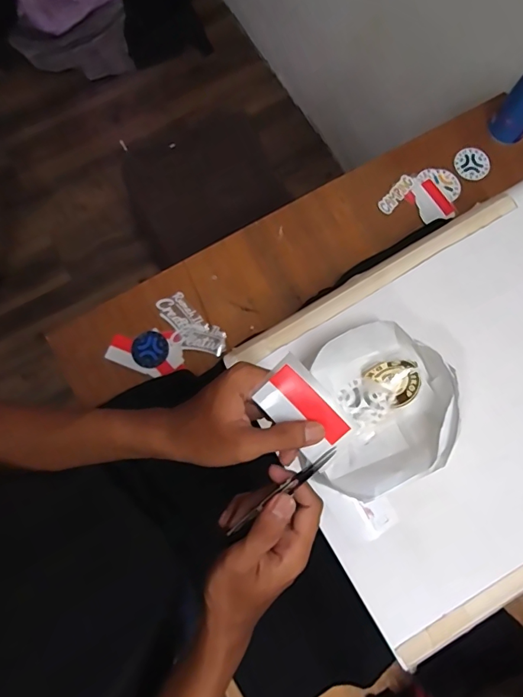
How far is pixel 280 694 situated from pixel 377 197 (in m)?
0.767

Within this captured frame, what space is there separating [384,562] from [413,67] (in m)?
1.637

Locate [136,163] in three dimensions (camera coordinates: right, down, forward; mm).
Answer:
(-292, -435, 1064)

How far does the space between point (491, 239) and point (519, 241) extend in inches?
1.32

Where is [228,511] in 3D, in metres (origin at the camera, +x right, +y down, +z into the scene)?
(-0.029, 0.141, 0.392)

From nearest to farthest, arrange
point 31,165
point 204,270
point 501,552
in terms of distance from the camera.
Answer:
point 501,552
point 204,270
point 31,165

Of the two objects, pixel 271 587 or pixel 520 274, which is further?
pixel 520 274

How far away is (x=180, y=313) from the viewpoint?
0.718 m

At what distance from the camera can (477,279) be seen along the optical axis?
562 mm

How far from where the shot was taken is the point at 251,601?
0.340 meters

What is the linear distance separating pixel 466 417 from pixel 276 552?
0.996 ft

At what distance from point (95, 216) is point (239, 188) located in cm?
74.0

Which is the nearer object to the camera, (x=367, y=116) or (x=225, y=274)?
(x=225, y=274)

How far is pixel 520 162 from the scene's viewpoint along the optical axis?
2.565ft

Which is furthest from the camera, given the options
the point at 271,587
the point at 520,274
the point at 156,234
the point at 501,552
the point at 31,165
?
the point at 31,165

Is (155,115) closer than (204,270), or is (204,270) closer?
(204,270)

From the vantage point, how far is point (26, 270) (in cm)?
159.6

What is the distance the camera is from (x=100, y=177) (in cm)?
164.2

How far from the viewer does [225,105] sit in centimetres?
174.2

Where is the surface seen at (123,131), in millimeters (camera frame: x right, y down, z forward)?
(-512, -806, 1683)

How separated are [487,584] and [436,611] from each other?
63 millimetres

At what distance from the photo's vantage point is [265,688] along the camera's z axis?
0.630 meters

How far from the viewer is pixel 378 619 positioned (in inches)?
19.72
